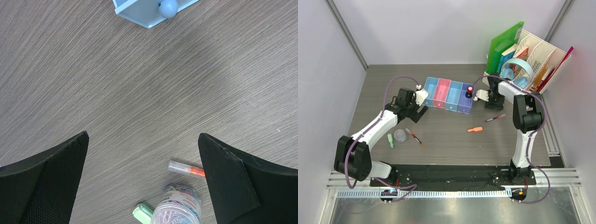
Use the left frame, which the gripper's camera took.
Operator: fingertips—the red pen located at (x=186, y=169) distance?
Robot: 11.9 cm
